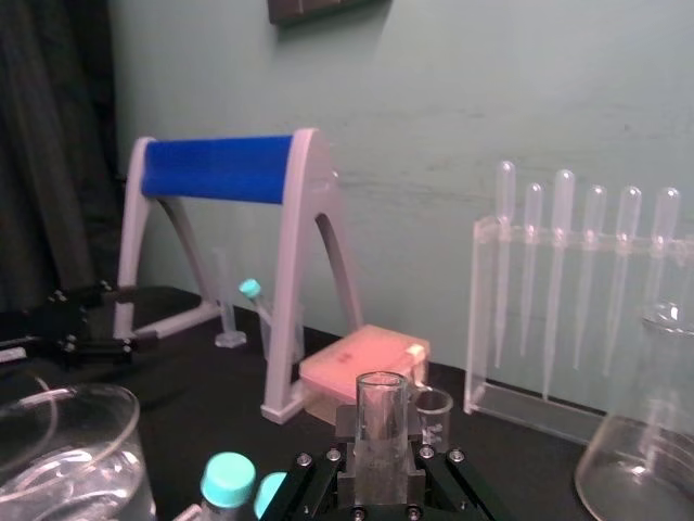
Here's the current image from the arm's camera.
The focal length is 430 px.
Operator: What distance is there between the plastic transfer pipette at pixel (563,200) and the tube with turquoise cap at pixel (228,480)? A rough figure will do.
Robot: My estimate is 31 centimetres.
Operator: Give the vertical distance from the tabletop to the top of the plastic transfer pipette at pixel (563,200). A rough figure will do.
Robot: It reaches 23 centimetres.
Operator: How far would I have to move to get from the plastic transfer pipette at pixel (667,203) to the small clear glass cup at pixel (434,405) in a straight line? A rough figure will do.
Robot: It comes to 24 centimetres.
